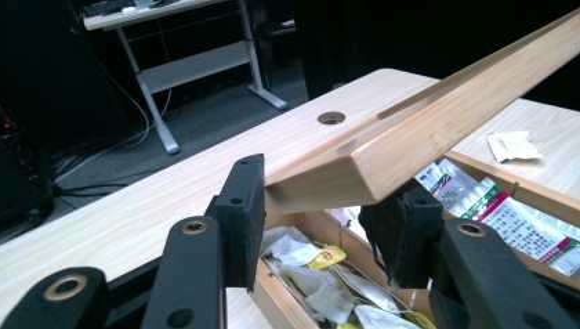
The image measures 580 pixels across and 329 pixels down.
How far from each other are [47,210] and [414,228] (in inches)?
71.56

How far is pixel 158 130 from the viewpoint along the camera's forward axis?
192.5 centimetres

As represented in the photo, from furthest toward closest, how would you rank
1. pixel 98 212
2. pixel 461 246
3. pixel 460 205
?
1. pixel 98 212
2. pixel 460 205
3. pixel 461 246

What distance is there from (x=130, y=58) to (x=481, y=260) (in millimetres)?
1956

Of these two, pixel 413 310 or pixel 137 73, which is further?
pixel 137 73

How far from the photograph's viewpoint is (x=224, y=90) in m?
2.45

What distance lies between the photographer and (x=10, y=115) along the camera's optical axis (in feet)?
4.98

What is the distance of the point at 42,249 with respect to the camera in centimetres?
36.9

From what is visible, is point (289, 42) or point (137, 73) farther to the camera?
point (289, 42)

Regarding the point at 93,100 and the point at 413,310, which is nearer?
the point at 413,310

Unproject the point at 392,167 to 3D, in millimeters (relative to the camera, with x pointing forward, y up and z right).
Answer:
(69, -1, 24)

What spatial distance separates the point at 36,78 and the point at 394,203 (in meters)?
1.99

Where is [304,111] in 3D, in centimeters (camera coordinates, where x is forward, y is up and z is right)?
(57.8, 10.2, 2.8)

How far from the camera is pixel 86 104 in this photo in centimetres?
161.7

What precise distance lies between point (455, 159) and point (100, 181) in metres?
1.77

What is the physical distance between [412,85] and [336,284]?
515 mm

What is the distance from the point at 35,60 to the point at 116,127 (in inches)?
18.58

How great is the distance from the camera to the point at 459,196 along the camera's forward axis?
26.7 centimetres

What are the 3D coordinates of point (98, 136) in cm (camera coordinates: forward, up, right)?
(175.5, 16.7, -113.1)

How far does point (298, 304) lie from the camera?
0.643ft

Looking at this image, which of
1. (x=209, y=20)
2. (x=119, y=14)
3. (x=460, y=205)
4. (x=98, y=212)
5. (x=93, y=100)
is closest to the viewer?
(x=460, y=205)

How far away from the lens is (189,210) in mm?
392

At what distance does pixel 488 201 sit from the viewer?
0.828ft
